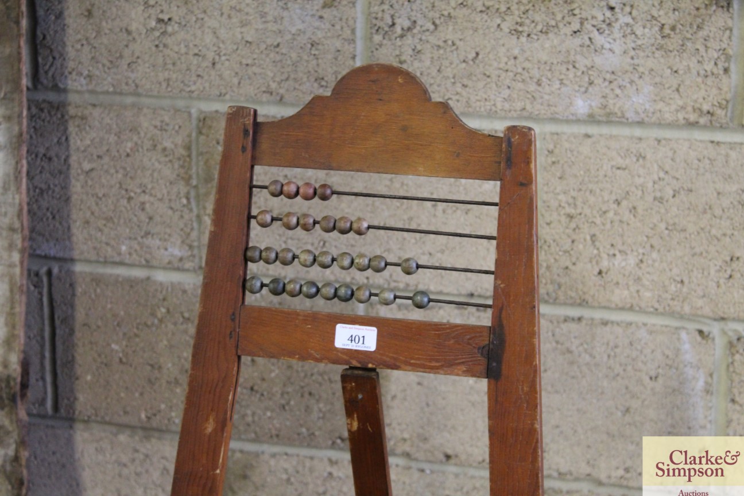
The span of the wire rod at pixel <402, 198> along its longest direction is 0.9 ft.
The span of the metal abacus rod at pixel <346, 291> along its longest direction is 0.9 ft.
